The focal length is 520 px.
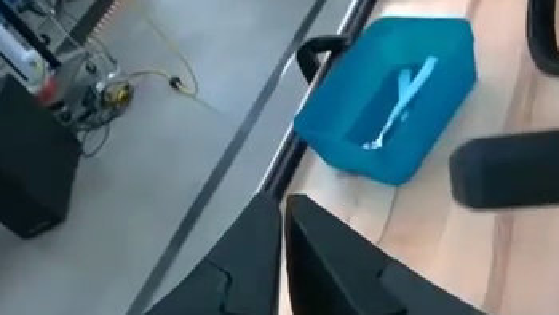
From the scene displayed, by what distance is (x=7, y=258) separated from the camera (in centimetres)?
238.6

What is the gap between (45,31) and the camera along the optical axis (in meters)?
3.763

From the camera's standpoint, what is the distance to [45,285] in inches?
83.63

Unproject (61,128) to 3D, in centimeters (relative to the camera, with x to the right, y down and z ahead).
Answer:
(-117.0, -15.3, 267.1)

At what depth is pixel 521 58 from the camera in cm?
56.0

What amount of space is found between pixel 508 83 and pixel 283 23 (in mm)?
2184

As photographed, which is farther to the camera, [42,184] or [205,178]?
[42,184]

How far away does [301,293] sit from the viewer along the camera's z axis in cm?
9.1

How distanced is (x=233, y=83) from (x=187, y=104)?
0.270 metres

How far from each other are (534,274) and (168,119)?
2.296 m

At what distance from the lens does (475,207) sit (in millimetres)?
198

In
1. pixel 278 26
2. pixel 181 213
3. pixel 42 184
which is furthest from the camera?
pixel 278 26

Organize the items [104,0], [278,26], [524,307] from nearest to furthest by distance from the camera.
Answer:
[524,307] < [278,26] < [104,0]

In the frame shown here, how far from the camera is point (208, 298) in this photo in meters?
0.064

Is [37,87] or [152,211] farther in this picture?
[37,87]

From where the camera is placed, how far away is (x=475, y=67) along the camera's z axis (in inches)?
22.12

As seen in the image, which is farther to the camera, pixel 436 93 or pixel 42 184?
pixel 42 184

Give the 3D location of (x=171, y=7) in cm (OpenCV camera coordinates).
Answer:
(-76.4, -105.8, 353.5)

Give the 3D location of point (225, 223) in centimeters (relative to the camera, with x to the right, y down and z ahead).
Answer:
(-19.7, 23.3, 186.7)

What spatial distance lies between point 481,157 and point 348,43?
1.666ft

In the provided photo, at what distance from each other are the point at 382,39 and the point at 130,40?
3195mm

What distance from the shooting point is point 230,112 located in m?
2.324

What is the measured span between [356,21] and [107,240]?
1711 mm
